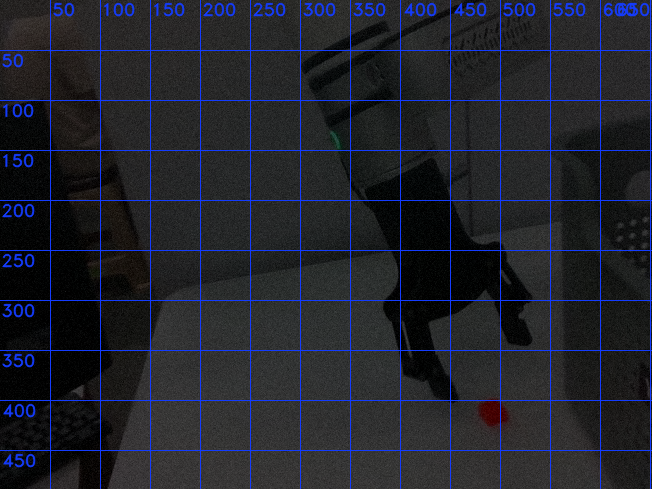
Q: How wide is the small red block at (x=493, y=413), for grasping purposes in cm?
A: 1.8
